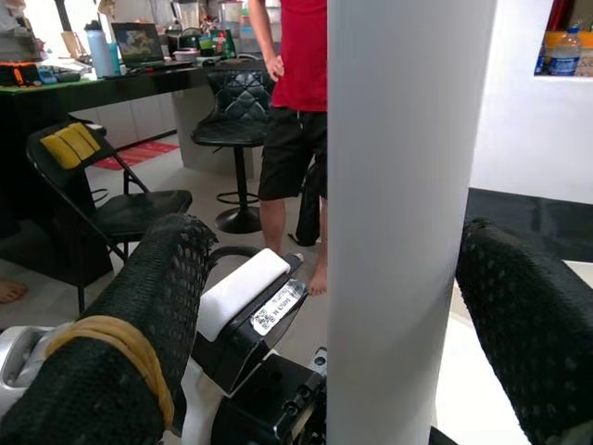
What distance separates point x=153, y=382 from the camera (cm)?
6.3 centimetres.
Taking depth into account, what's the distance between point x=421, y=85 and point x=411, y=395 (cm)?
7.1 centimetres.
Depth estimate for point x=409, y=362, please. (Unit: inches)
3.4 inches.
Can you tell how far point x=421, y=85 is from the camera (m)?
0.064 metres.
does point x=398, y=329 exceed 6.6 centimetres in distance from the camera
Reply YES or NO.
YES.
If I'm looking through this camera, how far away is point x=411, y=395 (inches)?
3.5 inches.
